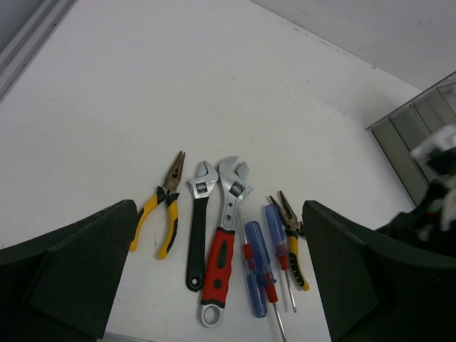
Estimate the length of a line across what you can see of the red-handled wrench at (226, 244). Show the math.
Actual size ~ 22.1 cm
Edges: (216, 325), (236, 172)
Size in the image = sqrt((236 - 216)**2 + (325 - 172)**2) = 154 px
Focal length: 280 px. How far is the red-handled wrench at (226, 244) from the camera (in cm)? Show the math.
Depth = focal length * actual size / size in the image = 280 * 22.1 / 154 = 40.2 cm
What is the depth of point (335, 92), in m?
0.621
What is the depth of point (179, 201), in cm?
41.1
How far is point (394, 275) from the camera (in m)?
0.069
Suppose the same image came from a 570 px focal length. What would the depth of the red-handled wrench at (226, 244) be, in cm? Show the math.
Depth = focal length * actual size / size in the image = 570 * 22.1 / 154 = 81.8 cm
